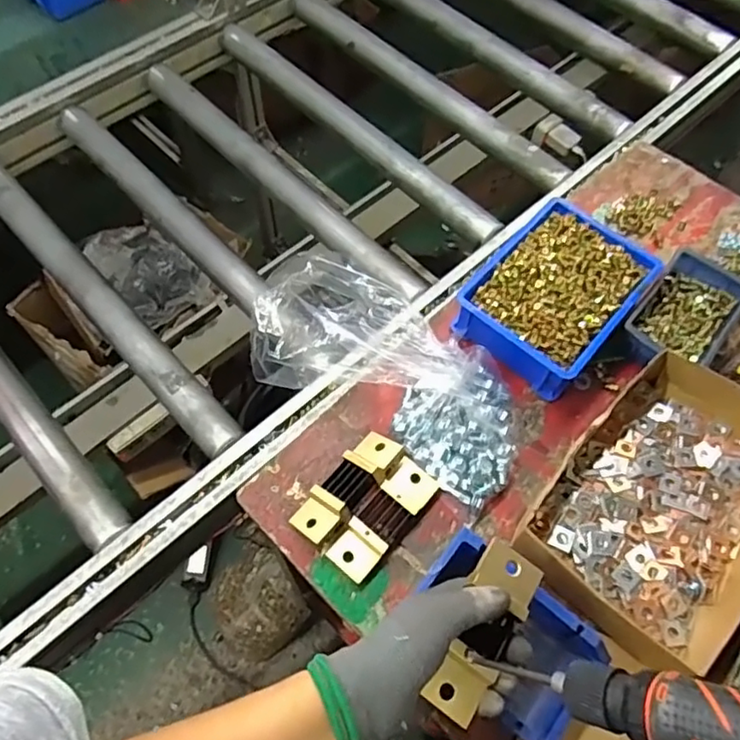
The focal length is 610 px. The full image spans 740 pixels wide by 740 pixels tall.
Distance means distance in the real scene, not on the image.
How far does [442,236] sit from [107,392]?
1.080 m

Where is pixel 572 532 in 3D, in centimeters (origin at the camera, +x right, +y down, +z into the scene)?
(19.2, 15.4, 57.5)

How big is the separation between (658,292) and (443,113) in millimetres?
443

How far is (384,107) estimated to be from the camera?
6.538 ft

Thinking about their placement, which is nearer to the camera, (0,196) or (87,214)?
(0,196)

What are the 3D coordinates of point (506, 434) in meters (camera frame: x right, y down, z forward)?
(0.140, 0.066, 0.623)

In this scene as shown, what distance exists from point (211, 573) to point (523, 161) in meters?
1.001

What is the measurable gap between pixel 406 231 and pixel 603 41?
79.2 centimetres

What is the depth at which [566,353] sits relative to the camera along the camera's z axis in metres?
0.624

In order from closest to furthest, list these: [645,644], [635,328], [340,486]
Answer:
1. [645,644]
2. [340,486]
3. [635,328]

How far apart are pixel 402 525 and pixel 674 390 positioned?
328 millimetres

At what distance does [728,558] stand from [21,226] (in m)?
0.910

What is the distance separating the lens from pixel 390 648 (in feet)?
1.264

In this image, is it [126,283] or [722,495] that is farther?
[126,283]

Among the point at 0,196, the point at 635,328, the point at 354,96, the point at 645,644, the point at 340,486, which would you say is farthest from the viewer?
the point at 354,96

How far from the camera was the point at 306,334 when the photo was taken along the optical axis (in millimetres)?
618

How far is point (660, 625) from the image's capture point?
0.540 m

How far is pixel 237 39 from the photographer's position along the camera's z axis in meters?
1.016

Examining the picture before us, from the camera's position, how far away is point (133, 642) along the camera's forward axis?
1.223 m

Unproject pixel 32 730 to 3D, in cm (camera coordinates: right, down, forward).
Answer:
(-16.3, 17.4, 29.4)

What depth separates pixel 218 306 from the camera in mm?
1028

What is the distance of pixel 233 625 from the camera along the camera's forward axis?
1.197 metres

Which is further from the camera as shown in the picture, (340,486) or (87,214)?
(87,214)
